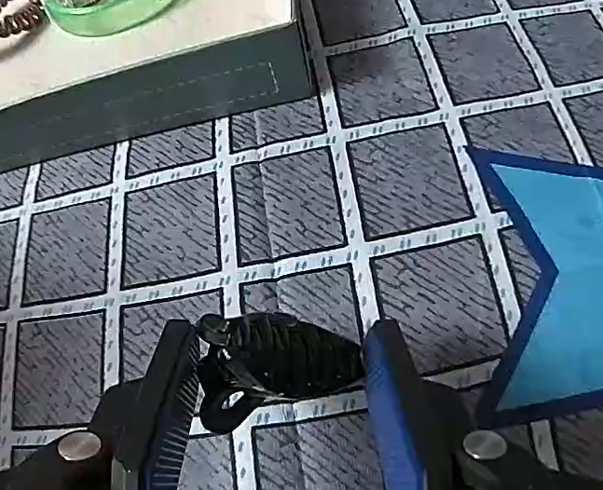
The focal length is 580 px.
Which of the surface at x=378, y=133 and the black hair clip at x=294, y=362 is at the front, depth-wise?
the black hair clip at x=294, y=362
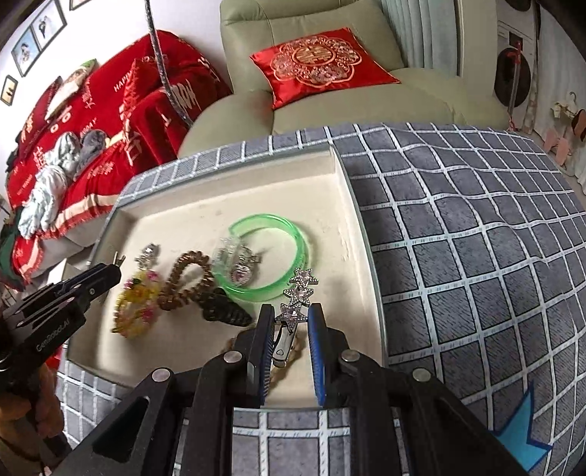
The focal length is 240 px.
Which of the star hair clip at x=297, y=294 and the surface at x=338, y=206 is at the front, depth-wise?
the star hair clip at x=297, y=294
